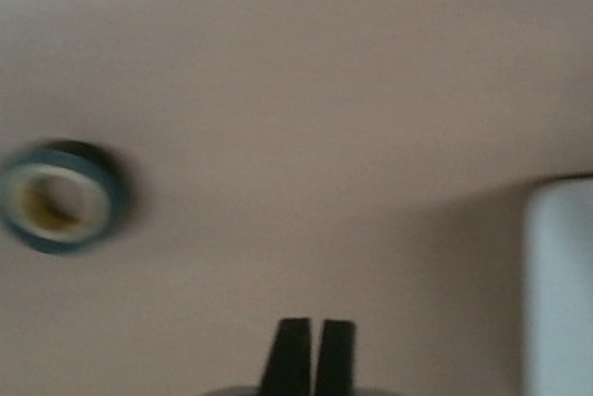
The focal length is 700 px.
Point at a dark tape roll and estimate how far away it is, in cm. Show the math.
Pixel: (58, 198)
Endpoints: (9, 229), (113, 160)
Size in pixels = sqrt((113 - 9)^2 + (229 - 160)^2) = 125 px
True size ≈ 5.4 cm
Depth = focal length * true size / size in pixels = 700 * 5.4 / 125 = 30.2 cm
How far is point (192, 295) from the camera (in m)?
0.33
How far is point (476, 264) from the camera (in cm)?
32.7
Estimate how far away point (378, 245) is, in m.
0.32
